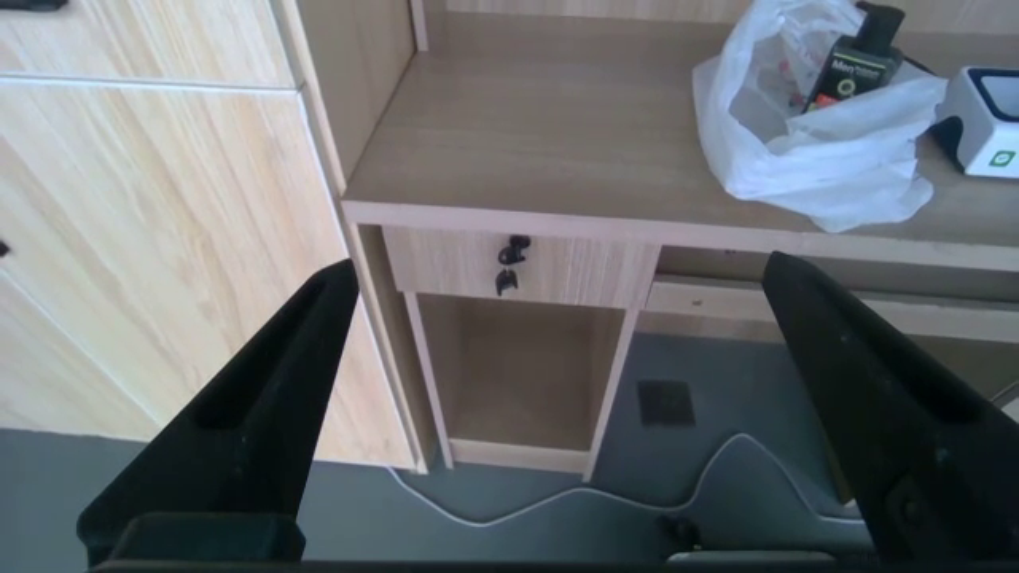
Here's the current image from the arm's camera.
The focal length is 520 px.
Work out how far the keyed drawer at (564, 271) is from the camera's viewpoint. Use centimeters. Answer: 56.0 cm
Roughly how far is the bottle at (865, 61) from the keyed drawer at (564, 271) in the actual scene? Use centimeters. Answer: 35.9 cm
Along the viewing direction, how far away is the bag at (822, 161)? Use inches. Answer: 16.9 in
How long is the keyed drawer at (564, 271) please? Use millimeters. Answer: 285 mm
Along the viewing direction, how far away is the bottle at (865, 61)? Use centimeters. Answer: 50.6 cm
